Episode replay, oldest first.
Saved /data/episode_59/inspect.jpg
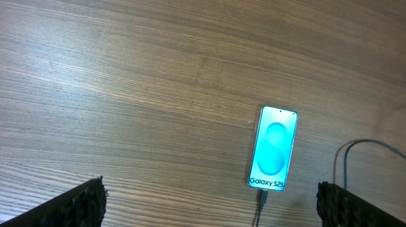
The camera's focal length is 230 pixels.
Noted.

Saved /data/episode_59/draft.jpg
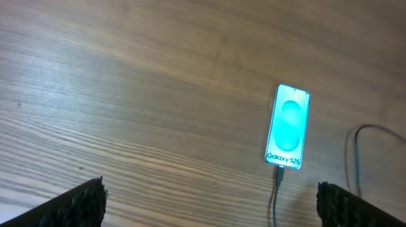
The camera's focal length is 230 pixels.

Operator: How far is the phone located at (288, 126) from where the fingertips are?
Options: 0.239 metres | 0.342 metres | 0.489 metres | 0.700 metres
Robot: 0.342 metres
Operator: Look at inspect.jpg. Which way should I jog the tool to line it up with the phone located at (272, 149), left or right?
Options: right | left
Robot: right
